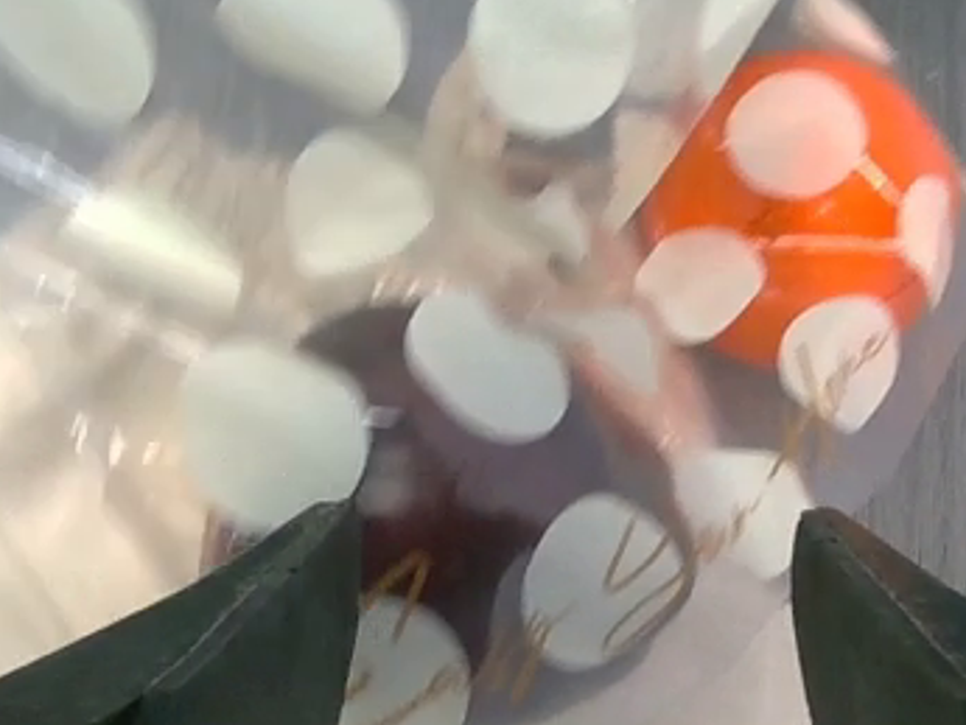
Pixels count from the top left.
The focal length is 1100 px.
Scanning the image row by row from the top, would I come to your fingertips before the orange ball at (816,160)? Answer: No
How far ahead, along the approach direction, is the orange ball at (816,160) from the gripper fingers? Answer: Approximately 10.9 centimeters
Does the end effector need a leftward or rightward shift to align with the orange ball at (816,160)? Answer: Right
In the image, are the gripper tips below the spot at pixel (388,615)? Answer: No
